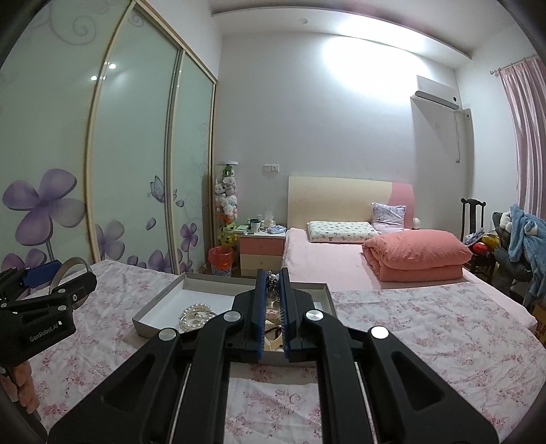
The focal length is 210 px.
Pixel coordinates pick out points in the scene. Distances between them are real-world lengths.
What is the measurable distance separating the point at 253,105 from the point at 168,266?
1.92 meters

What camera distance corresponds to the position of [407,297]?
0.39 meters

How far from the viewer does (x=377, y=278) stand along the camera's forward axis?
1.14m

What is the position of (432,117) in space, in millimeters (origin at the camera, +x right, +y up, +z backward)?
(2081, 1363, -1906)

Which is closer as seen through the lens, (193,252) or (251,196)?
(193,252)

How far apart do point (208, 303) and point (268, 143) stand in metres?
2.10

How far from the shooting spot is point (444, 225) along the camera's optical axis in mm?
2087

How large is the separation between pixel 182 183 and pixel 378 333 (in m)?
1.89

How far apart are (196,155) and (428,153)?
271.4 cm

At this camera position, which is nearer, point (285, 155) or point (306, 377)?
point (306, 377)

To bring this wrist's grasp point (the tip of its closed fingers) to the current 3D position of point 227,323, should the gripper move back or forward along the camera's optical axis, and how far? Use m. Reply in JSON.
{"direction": "back", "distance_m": 0.057}

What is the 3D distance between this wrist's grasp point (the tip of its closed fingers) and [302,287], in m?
0.33

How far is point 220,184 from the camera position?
214.4 cm

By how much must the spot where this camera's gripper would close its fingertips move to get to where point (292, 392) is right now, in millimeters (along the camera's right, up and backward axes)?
(23, -172, -64)

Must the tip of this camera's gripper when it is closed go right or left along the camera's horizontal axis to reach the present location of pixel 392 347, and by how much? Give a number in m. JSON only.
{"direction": "right", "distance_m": 0.039}

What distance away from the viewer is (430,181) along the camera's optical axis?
2046 mm

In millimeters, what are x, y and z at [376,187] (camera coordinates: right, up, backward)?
(1135, 374, -2102)

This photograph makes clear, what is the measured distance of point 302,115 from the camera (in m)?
2.13

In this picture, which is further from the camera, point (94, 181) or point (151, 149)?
point (151, 149)

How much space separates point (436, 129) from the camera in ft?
6.32

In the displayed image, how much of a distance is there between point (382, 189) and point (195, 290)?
221.6 centimetres

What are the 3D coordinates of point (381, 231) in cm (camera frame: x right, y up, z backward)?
(106.6, -9.5, -187.3)

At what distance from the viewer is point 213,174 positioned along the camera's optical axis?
7.521 feet

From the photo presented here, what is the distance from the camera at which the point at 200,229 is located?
6.962 ft

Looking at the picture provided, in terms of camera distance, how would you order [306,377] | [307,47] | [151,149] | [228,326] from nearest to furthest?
[228,326] < [306,377] < [151,149] < [307,47]

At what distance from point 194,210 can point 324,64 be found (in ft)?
7.45

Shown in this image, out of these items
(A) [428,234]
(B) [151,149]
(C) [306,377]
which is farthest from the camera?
(B) [151,149]
